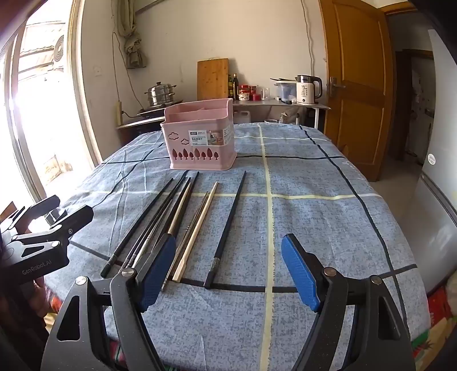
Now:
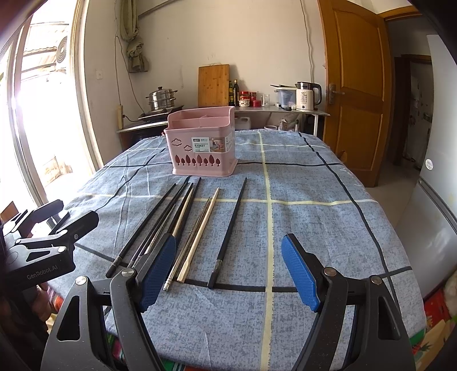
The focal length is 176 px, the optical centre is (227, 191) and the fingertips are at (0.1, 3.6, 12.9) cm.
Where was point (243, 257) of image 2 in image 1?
[242, 255]
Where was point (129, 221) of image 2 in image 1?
[125, 218]
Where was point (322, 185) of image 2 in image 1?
[324, 179]
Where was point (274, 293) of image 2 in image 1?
[275, 293]
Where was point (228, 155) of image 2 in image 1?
[227, 148]
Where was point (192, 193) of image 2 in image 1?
[189, 188]
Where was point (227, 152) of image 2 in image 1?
[225, 145]
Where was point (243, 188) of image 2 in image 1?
[242, 182]
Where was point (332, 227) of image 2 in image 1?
[336, 222]
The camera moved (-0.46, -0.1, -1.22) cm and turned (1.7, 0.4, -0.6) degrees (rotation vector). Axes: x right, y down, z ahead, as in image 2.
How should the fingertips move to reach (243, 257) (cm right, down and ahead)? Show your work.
Match in image 1: (242, 255)
Lens distortion: small
With the camera's turn undone = (242, 255) rotated by (-1.7, -0.4, 0.6) degrees = (240, 261)
Shift in y = 261 - 257 = 4 px, too small to triangulate
Depth ≈ 20.2 cm
Right of the camera ≈ 2.0 cm
Down from the camera ≈ 8.0 cm
From the fingertips = (right, down, depth) - fingertips = (2.0, 8.0, 20.2) - (0.1, 3.6, 12.9) = (1.9, 4.4, 7.3) cm
Would closing now pinch that exact spot? no
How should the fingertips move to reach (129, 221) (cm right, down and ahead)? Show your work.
Match in image 1: (125, 218)
Lens distortion: too large to triangulate
Depth ≈ 26.9 cm
Right of the camera ≈ -17.0 cm
Down from the camera ≈ 5.2 cm
From the fingertips = (right, down, depth) - fingertips = (-17.0, 5.2, 26.9) - (0.1, 3.6, 12.9) = (-17.1, 1.6, 14.0) cm
Would closing now pinch that exact spot? no
